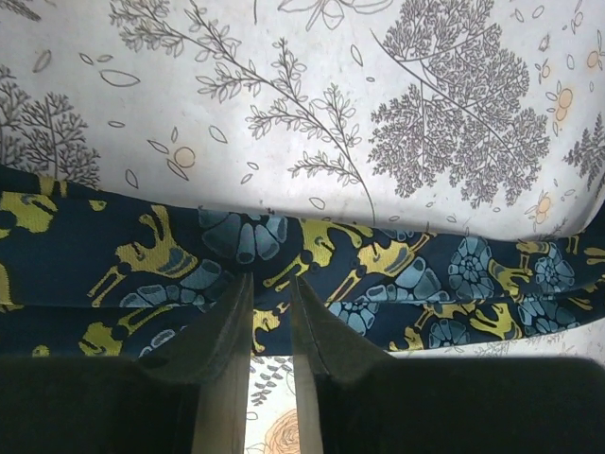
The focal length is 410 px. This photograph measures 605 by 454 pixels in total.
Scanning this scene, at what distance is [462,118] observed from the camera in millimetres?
194

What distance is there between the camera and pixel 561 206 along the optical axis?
0.254 m

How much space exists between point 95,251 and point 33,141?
0.038m

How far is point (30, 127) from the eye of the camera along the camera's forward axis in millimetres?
116

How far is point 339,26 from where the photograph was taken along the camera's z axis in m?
0.151

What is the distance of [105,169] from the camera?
130mm

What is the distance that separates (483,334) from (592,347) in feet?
0.611

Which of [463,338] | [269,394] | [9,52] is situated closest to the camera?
[9,52]

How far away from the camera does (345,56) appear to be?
0.512 ft

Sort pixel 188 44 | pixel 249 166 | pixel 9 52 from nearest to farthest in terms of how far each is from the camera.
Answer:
pixel 9 52 < pixel 188 44 < pixel 249 166

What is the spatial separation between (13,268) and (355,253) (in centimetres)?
12.5

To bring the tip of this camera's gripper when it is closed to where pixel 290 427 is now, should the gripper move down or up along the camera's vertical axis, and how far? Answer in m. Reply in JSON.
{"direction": "down", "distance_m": 0.085}

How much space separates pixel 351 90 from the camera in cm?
16.2

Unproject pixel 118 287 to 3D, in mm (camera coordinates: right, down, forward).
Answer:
(-61, 20, 131)

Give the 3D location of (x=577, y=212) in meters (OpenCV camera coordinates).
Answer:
(0.173, -0.009, 0.265)

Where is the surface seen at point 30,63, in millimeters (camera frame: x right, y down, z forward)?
(-78, -47, 111)

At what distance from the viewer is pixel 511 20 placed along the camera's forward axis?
0.188 metres

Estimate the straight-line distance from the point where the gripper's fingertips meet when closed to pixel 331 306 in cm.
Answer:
4.7

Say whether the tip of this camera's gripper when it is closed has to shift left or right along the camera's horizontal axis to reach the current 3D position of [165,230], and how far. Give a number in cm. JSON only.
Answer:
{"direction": "left", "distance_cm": 3.7}

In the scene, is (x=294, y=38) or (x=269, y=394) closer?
(x=294, y=38)

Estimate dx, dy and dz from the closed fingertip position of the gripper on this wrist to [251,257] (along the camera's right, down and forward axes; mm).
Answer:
(-9, -9, 7)

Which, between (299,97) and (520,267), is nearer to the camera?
(299,97)

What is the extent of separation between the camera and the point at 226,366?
0.270 feet

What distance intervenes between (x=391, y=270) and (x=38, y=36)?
15.9 cm

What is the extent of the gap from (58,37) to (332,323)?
0.363 ft

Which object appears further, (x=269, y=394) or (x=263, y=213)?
(x=269, y=394)
